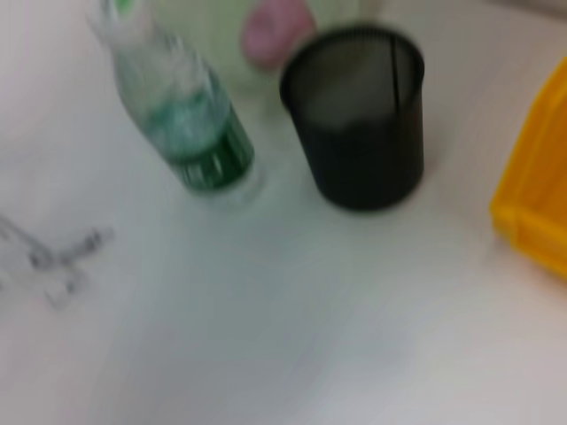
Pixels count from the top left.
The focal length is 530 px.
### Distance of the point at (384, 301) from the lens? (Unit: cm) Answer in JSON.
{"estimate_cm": 34.4}

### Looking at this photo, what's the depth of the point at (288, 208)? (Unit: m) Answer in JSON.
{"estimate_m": 0.393}

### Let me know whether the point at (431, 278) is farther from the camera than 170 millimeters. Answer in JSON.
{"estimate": true}

